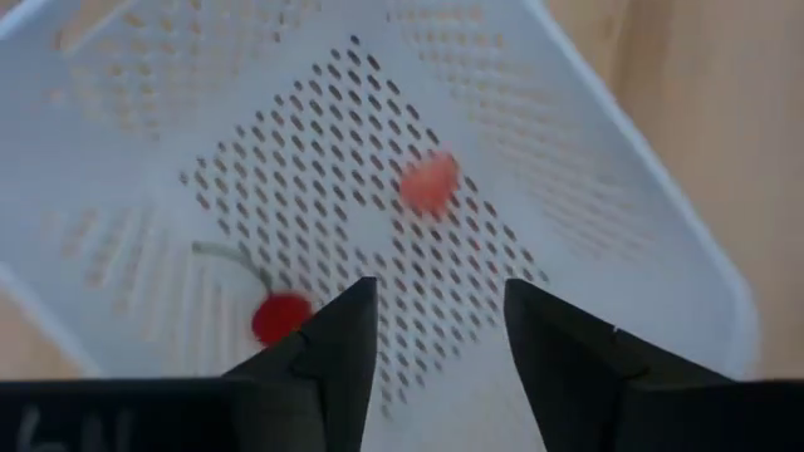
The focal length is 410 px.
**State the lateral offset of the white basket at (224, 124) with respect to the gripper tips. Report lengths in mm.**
89 millimetres to the left, roughly.

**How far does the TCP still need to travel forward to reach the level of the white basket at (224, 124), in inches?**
3.3 inches along the approach axis.

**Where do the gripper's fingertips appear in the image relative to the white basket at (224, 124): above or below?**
In the image, the gripper's fingertips are below the white basket at (224, 124).

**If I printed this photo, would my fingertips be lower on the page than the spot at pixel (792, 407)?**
No.

